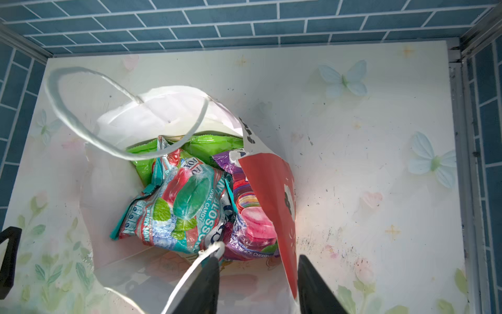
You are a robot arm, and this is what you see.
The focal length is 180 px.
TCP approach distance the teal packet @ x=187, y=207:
9.6 cm.
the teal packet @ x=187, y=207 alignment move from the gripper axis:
Left by 7.4 cm / down by 4.1 cm.
